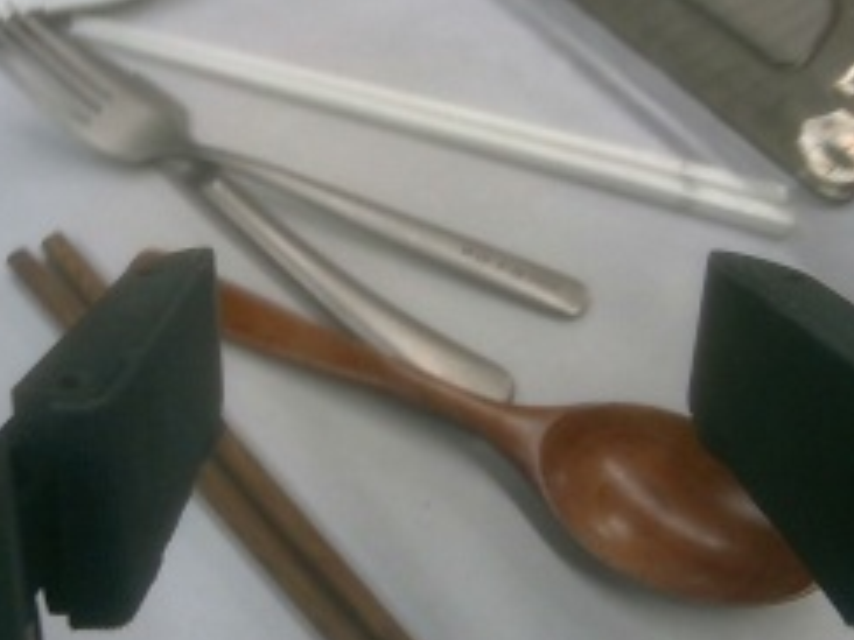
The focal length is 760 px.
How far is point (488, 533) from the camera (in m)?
0.181
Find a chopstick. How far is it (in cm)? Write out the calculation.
Position in the image: (694, 187)
Endpoints: (76, 34), (793, 213)
Span in the image = sqrt((793 - 76)**2 + (213 - 34)**2) = 739 px
True span ~ 24.6 cm
Distance = focal length * true span / span in the image = 760 * 24.6 / 739 = 25.3 cm
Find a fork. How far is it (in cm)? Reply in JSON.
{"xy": [113, 110], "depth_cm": 23.7}
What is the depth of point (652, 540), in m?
0.166
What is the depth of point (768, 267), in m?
0.094
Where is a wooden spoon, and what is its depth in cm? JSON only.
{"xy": [649, 501], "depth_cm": 17.0}
